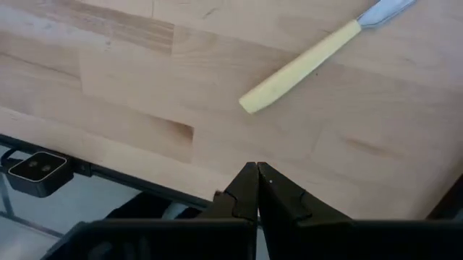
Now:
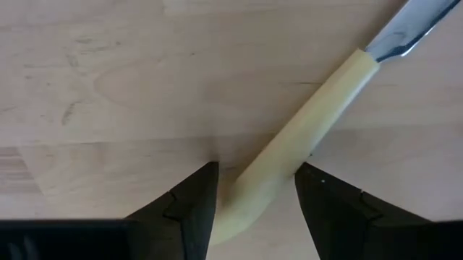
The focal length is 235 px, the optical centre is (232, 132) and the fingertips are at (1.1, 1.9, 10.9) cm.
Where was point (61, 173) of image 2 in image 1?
[187, 46]
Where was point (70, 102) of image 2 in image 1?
[213, 7]
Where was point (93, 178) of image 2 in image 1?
[202, 54]
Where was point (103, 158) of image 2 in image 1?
[213, 43]
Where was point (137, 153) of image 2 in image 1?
[230, 45]
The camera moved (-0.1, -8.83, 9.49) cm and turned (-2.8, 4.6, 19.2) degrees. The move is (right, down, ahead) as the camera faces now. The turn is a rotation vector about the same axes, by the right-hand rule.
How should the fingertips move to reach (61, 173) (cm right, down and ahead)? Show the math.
Same point in image 1: (187, 46)
Lens distortion: small
With the camera's turn undone = (187, 46) rotated by (2.8, -4.6, -19.2) degrees = (137, 54)
Shift in y = 54 - 173 = -119 px
Pixels from centre = 54 - 132 = -78 px
Depth = (focal length * move down - pixels from centre * move ahead) / shift = (235 * (-8.83) - (-78) * 9.49) / (-119) = (-2075.05 - (-740.22)) / (-119) = -1334.83 / (-119) = 11.2 cm
Right of the camera = (x - centre x) * depth / focal length = (61 - 232) * 11.2 / 235 = -8.1 cm
Down from the camera = (y - centre y) * depth / focal length = (173 - 132) * 11.2 / 235 = 2.0 cm
Offset = (right, down, depth) - fingertips = (-8.1, 2.0, 11.2) - (1.1, 1.9, 10.9) = (-9.2, 0.1, 0.3) cm
Is that point where the fingertips would close? no
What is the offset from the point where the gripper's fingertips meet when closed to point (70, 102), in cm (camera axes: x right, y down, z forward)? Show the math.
Same point in image 1: (213, 7)
Lens distortion: small
With the camera's turn undone = (213, 7) rotated by (2.8, -4.6, -19.2) degrees = (149, 7)
Shift in y = 7 - 102 = -95 px
Pixels from centre = 7 - 132 = -125 px
Depth = (focal length * move down - pixels from centre * move ahead) / shift = (235 * (-8.83) - (-125) * 9.49) / (-95) = (-2075.05 - (-1186.25)) / (-95) = -888.8 / (-95) = 9.4 cm
Right of the camera = (x - centre x) * depth / focal length = (70 - 232) * 9.4 / 235 = -6.5 cm
Down from the camera = (y - centre y) * depth / focal length = (102 - 132) * 9.4 / 235 = -1.2 cm
Offset = (right, down, depth) - fingertips = (-6.5, -1.2, 9.4) - (1.1, 1.9, 10.9) = (-7.6, -3.1, -1.5) cm
Is that point where the fingertips would close? no
